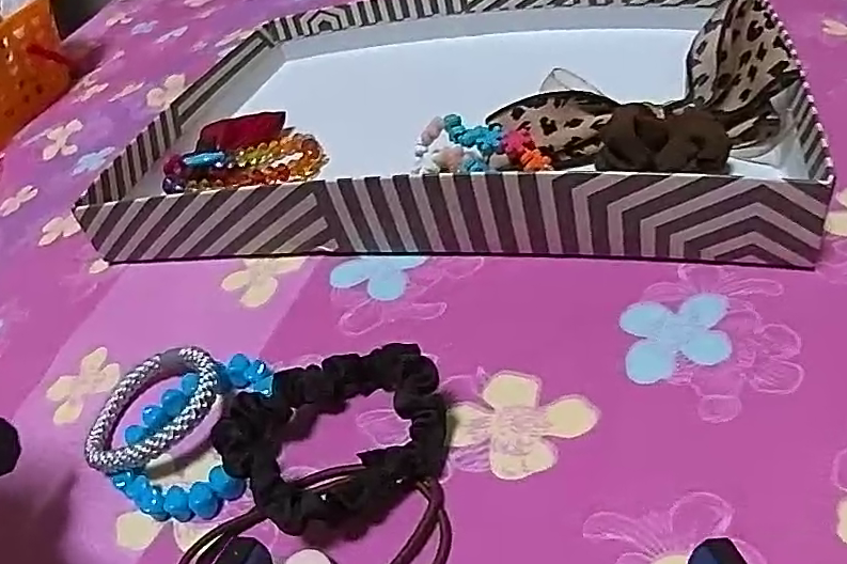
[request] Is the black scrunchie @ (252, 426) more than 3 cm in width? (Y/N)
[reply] Y
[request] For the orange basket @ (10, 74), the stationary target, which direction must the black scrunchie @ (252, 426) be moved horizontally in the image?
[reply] left
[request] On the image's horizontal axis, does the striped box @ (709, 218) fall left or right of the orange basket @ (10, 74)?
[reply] right
